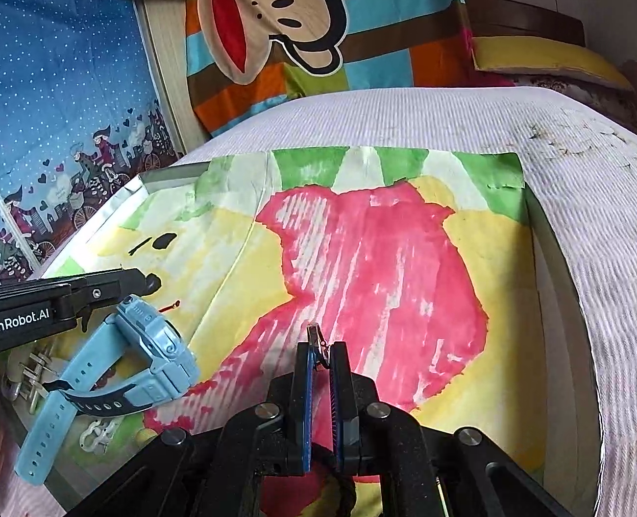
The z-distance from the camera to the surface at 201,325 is 16 centimetres.
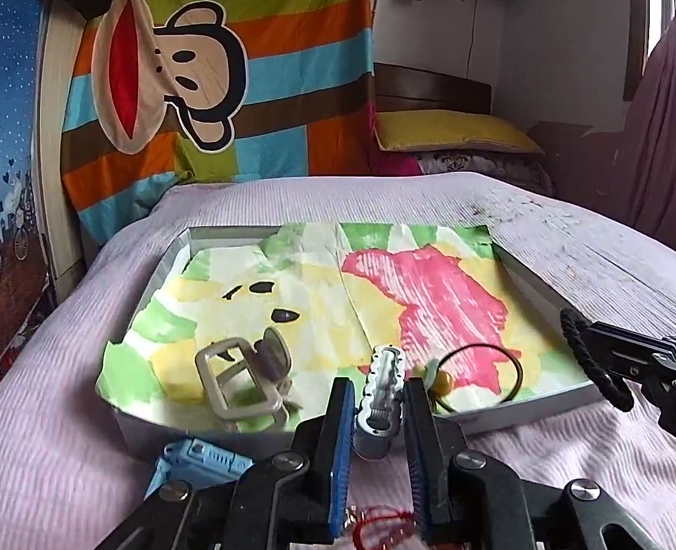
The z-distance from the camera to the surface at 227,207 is 50 centimetres.
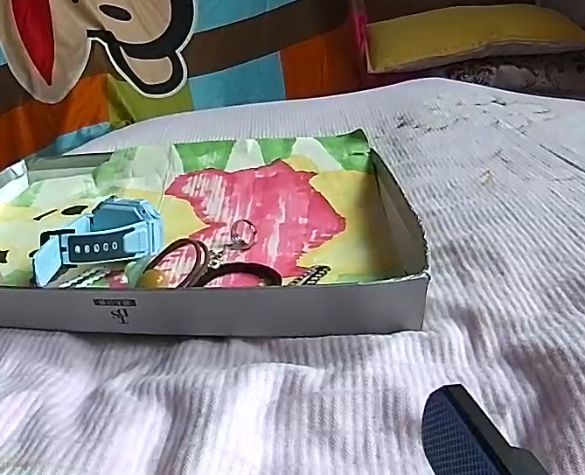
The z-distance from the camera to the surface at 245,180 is 47 centimetres.
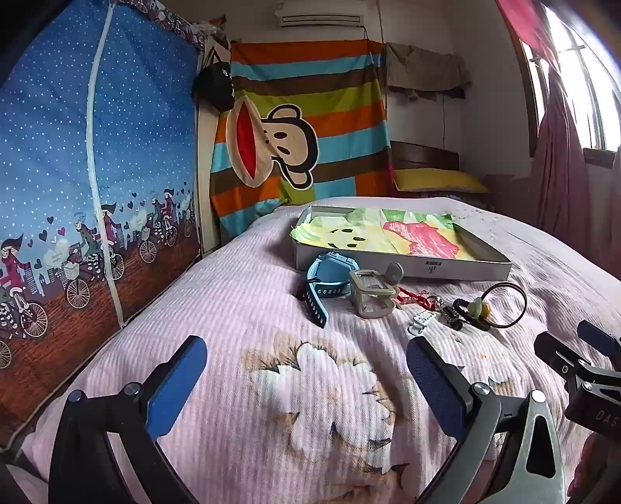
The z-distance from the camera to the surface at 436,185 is 124 centimetres.
